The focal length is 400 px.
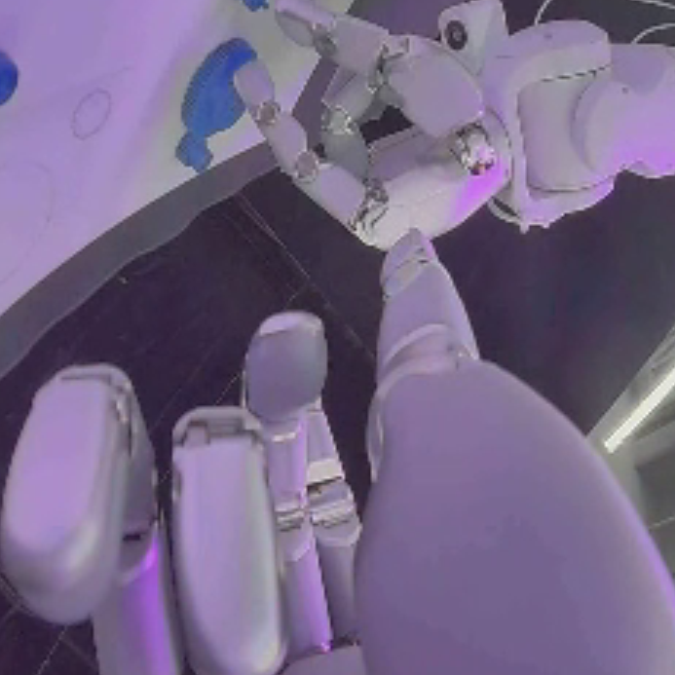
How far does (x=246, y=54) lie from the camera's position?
0.25 metres

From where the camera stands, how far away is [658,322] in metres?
0.90

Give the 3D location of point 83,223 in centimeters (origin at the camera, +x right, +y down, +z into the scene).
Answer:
(-16.8, -6.3, 23.5)

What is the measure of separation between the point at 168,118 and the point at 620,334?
44.88 inches

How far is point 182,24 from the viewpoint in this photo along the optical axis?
19.4 centimetres

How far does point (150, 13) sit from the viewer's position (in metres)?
0.17

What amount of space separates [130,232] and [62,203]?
0.317 ft

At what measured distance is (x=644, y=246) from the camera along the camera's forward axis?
859 millimetres

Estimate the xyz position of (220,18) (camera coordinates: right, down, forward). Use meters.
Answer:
(-0.075, -0.157, 0.216)

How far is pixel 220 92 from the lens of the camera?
248 millimetres

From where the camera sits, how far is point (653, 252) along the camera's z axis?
0.86m

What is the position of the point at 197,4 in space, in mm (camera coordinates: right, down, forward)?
(-81, -147, 190)

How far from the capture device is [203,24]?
207 mm

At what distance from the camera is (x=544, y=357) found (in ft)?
3.27
